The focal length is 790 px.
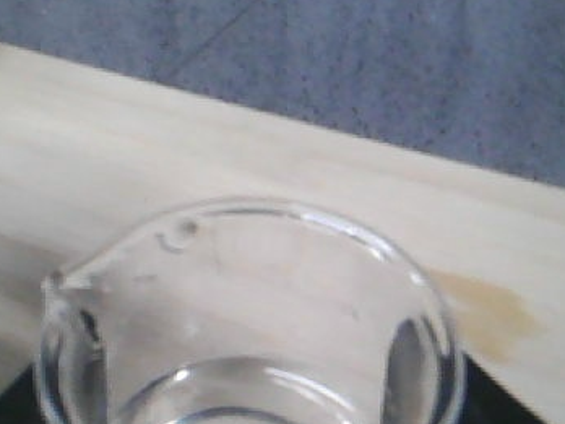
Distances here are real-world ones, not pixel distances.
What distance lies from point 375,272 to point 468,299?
0.417 ft

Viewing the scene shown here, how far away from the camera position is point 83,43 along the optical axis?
381 mm

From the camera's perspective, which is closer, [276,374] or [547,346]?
[276,374]

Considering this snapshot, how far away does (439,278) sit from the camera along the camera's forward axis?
0.773 ft

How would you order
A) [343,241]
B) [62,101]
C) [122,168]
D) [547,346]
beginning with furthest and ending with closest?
[62,101]
[122,168]
[547,346]
[343,241]

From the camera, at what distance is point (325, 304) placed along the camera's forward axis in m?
0.118

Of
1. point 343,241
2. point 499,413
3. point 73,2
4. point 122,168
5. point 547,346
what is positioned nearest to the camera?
point 499,413

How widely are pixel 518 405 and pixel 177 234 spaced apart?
4.8 centimetres

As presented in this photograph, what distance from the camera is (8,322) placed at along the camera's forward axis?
8.74 inches

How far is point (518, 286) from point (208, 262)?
14.4 centimetres

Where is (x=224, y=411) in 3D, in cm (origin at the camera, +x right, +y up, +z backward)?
(-1.0, -3.3, -13.3)

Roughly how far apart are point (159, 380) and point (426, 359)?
0.147ft

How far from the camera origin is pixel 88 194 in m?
0.265

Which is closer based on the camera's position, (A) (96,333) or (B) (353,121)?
(A) (96,333)

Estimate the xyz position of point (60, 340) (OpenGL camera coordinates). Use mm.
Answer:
(-28, -16, -101)

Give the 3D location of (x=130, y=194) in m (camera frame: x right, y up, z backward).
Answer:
(-0.051, 0.006, -0.265)

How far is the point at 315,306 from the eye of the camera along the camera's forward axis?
0.389 feet

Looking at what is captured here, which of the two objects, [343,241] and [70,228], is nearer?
[343,241]

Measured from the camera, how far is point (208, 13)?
0.404 m

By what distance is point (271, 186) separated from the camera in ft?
0.880

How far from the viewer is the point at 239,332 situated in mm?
124
